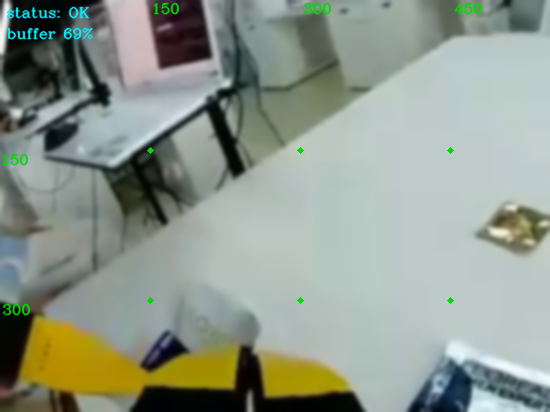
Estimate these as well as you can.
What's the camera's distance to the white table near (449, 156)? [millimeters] 487 mm
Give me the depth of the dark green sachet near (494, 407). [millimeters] 205 mm
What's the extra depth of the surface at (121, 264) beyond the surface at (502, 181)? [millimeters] 109 mm
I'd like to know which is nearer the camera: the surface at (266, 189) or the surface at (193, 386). the surface at (193, 386)
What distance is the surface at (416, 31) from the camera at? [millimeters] 2305 mm
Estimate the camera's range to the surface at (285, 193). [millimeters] 546 mm
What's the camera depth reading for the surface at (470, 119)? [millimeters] 552 mm
